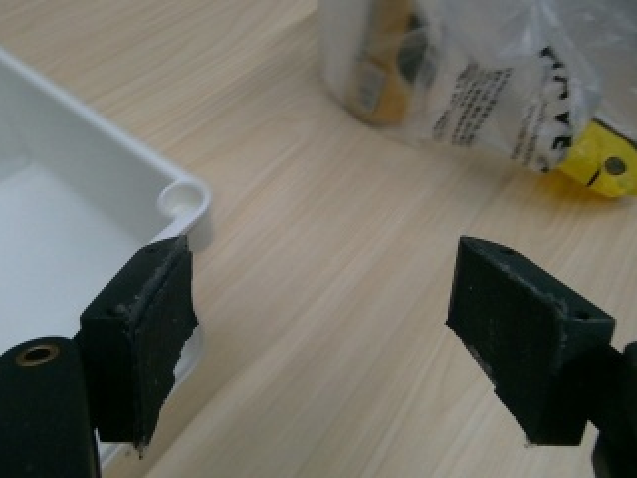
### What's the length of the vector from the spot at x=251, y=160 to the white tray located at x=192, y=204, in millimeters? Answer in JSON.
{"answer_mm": 128}

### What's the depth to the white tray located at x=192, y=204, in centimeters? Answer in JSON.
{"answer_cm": 16.0}

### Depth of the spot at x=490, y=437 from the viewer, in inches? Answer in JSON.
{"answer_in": 7.9}

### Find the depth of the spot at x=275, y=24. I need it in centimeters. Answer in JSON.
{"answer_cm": 37.8}

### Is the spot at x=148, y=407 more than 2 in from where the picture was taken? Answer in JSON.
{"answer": true}

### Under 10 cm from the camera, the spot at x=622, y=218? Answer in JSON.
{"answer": false}

